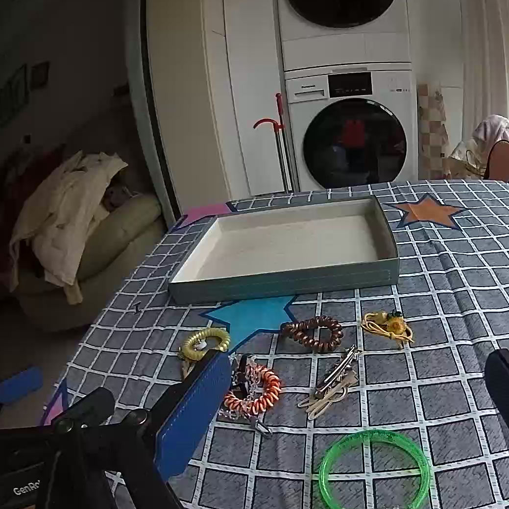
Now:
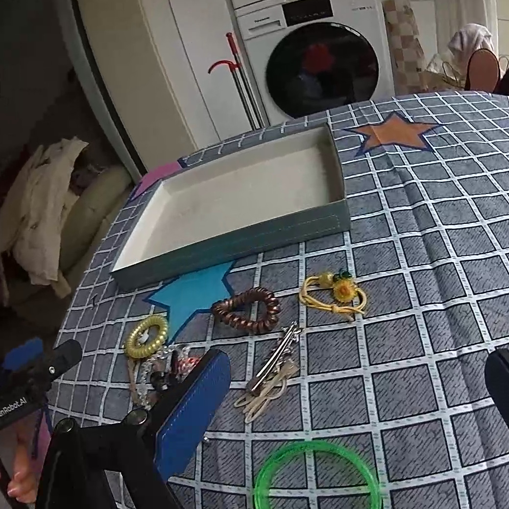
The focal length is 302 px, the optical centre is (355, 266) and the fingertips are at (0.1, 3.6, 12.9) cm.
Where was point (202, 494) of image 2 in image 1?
[255, 481]
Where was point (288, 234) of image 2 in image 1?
[345, 280]
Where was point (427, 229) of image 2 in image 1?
[458, 288]
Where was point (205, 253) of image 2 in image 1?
[265, 285]
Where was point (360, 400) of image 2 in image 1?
[409, 404]
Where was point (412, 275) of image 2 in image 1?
[447, 320]
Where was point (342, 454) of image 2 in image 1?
[396, 444]
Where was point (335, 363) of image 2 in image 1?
[389, 377]
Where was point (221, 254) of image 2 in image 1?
[282, 288]
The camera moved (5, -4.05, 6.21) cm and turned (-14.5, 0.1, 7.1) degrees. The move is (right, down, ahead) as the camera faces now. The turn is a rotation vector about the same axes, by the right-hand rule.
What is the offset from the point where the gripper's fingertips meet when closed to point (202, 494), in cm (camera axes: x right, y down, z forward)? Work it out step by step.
In image 1: (255, 481)
Lens distortion: too large to triangulate
Estimated depth ≈ 14.3 cm
Right of the camera ≈ -10.6 cm
Down from the camera ≈ 15.7 cm
Offset = (right, down, depth) - fingertips = (-10.6, 15.7, 14.3) - (0.1, 3.6, 12.9) = (-10.7, 12.1, 1.4) cm
Is that point where the fingertips would close? no
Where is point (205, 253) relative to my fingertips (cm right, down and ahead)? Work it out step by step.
In image 1: (265, 285)
Lens distortion: too large to triangulate
Estimated depth ≈ 27.5 cm
Right of the camera ≈ -15.0 cm
Down from the camera ≈ -1.3 cm
Offset = (right, down, depth) - fingertips = (-15.0, -1.3, 27.5) - (0.1, 3.6, 12.9) = (-15.1, -4.9, 14.6) cm
Is that point where the fingertips would close? no
